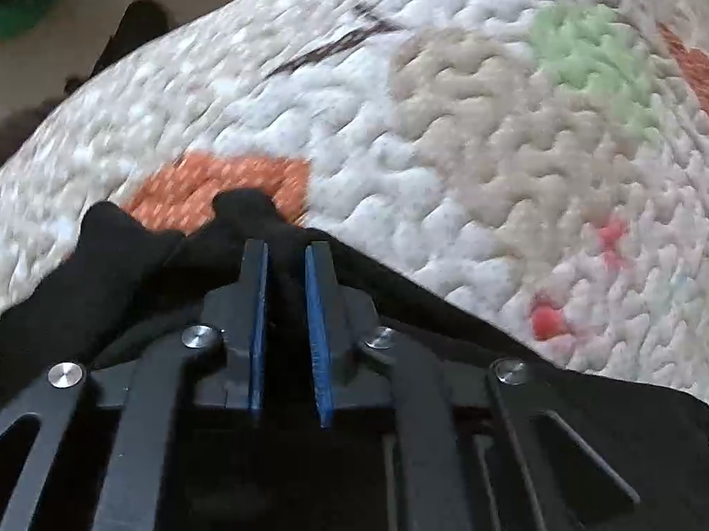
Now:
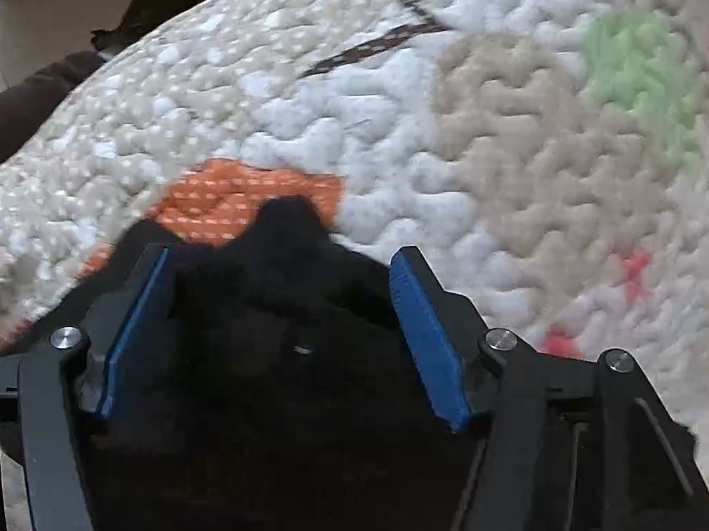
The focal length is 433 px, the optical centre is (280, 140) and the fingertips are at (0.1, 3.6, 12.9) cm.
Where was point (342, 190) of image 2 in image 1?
[311, 172]
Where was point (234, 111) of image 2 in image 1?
[206, 110]
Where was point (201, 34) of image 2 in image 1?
[174, 52]
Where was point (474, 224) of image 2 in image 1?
[442, 196]
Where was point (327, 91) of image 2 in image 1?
[292, 87]
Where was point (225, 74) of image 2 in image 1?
[197, 79]
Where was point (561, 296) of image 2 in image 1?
[542, 264]
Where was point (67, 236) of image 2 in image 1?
[45, 235]
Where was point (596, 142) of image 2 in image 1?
[554, 118]
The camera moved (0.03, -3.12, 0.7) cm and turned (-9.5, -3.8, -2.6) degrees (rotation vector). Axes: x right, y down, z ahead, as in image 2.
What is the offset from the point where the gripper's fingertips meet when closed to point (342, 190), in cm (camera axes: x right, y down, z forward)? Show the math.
Same point in image 1: (311, 172)
Lens distortion: small
Without the rotation = (311, 172) rotated by (9.5, 3.8, 2.6) degrees = (340, 102)
Parallax in y = 102 − 190 = -88 px
Pixels from centre = 102 − 140 = -38 px
Depth = (focal length × move down − pixels from centre × move ahead) / parallax = (433 × (-3.12) − (-38) × 0.7) / (-88) = (-1350.96 − (-26.6)) / (-88) = -1324.36 / (-88) = 15.0 cm
Right of the camera = (x − centre x) × depth / focal length = (342 − 280) × 15.0 / 433 = 2.1 cm
Down from the camera = (y − centre y) × depth / focal length = (190 − 140) × 15.0 / 433 = 1.7 cm
From the fingertips = (right, down, depth) − fingertips = (2.1, 1.7, 15.0) − (0.1, 3.6, 12.9) = (2.0, -1.9, 2.1) cm
Between the fingers? no
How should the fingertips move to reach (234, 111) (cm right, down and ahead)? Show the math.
Same point in image 1: (206, 110)
Lens distortion: small
Without the rotation = (206, 110) rotated by (9.5, 3.8, 2.6) degrees = (237, 34)
Parallax in y = 34 − 111 = -77 px
Pixels from centre = 34 − 140 = -106 px
Depth = (focal length × move down − pixels from centre × move ahead) / parallax = (433 × (-3.12) − (-106) × 0.7) / (-77) = (-1350.96 − (-74.2)) / (-77) = -1276.76 / (-77) = 16.6 cm
Right of the camera = (x − centre x) × depth / focal length = (234 − 280) × 16.6 / 433 = -1.8 cm
Down from the camera = (y − centre y) × depth / focal length = (111 − 140) × 16.6 / 433 = -1.1 cm
From the fingertips = (right, down, depth) − fingertips = (-1.8, -1.1, 16.6) − (0.1, 3.6, 12.9) = (-1.9, -4.7, 3.7) cm
Between the fingers? no
